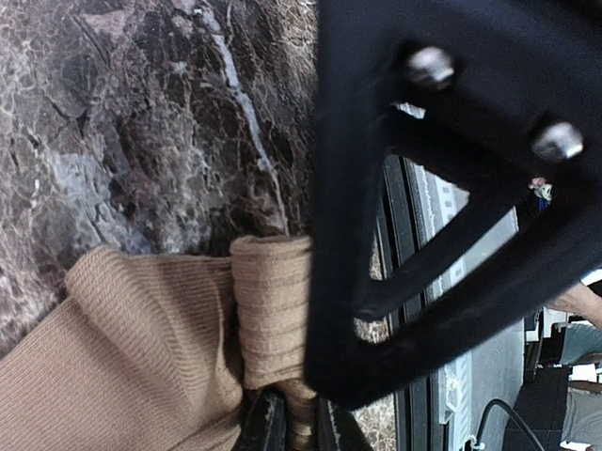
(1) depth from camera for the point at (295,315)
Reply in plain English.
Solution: About 3.2 inches from the camera.
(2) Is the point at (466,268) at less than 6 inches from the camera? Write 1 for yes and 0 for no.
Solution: 0
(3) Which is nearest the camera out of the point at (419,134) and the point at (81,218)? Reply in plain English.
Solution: I'd say the point at (81,218).
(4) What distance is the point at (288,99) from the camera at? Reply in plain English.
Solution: Somewhere near 5.1 inches.
